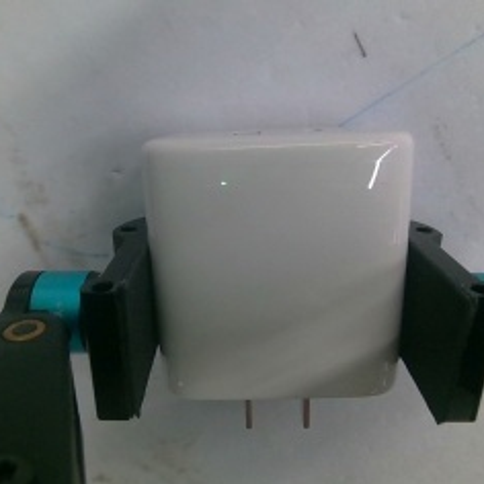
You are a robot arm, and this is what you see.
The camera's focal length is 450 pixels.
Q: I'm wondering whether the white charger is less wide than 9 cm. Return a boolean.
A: true
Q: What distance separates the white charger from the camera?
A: Looks like 6.7 cm.
